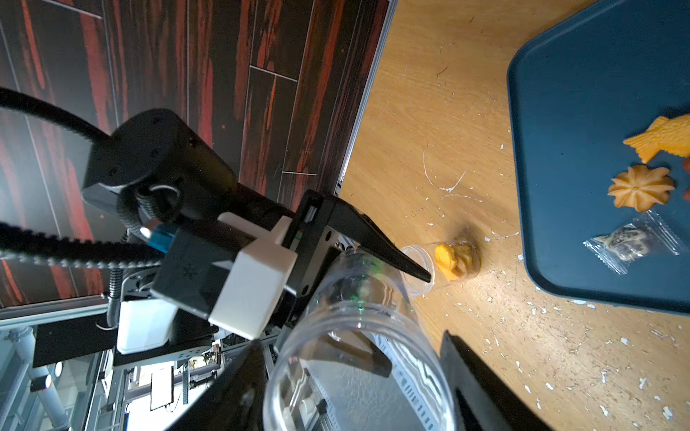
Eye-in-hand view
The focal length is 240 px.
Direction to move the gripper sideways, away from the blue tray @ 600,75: left.
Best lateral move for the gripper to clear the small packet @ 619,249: left.
